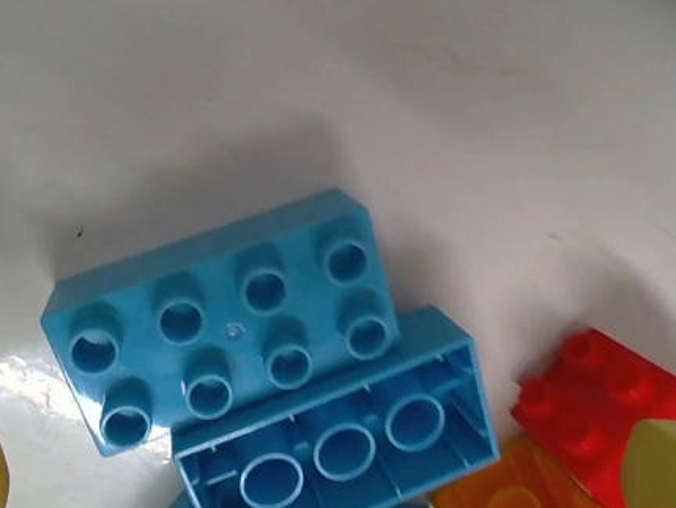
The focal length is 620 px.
(1) Suppose the red brick at (x=609, y=399) is rotated so it points at the light-blue eight-stud brick at (x=230, y=328). Does it then point right or left in the camera's view?
Solution: left
(2) Coming at the red brick at (x=609, y=399) from the side nearest the gripper: is that from the right or left in the image?
Solution: left
(3) Pulling the light-blue eight-stud brick at (x=230, y=328) to centre it in the picture: is the leading edge its left or right side?
Solution: right
(4) Reading the image from its top edge downward, does the upturned blue brick at (x=341, y=439) come before the light-blue eight-stud brick at (x=230, y=328)?
Solution: no
